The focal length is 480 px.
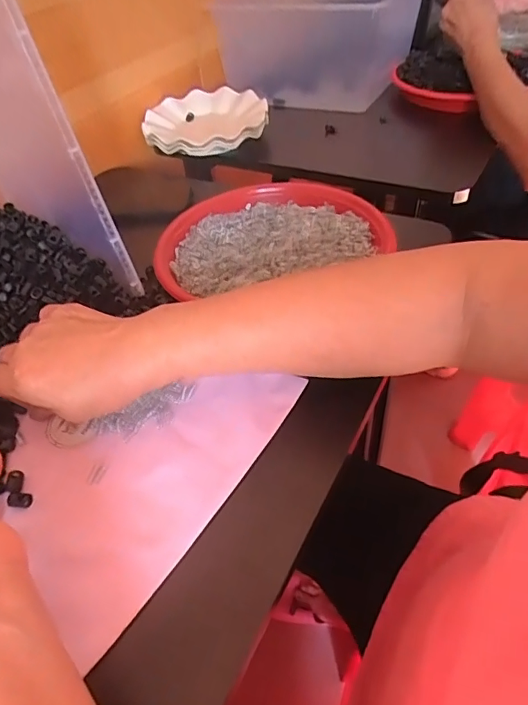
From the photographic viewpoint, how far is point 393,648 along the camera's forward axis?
341 mm

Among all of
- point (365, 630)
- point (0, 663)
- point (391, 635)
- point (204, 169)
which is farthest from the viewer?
point (204, 169)

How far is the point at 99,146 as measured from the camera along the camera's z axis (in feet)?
2.32

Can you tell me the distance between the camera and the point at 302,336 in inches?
12.78

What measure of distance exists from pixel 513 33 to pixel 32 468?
104.6 centimetres

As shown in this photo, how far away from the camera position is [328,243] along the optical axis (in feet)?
1.65

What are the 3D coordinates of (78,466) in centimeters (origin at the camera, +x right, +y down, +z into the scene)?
(-13.7, 8.4, 35.1)

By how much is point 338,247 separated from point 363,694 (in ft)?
1.30

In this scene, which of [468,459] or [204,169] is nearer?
[204,169]

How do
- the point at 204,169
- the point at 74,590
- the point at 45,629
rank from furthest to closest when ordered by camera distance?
the point at 204,169 > the point at 74,590 > the point at 45,629

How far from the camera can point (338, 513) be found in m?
0.56

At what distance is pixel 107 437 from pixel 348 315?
20.3 centimetres

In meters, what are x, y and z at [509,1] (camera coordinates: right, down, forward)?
(0.384, -0.547, 0.792)

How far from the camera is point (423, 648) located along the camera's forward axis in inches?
11.18

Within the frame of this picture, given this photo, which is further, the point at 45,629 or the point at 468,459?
the point at 468,459

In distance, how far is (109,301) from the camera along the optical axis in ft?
1.48

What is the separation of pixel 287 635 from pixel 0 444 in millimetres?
738

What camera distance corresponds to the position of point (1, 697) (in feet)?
0.61

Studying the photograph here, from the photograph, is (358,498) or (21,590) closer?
(21,590)

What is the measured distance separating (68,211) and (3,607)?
1.342 feet

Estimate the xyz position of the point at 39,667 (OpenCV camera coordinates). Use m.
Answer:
(-0.098, 0.137, 0.201)

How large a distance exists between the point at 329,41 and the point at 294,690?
1090 mm

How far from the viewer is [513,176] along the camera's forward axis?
24.87 inches
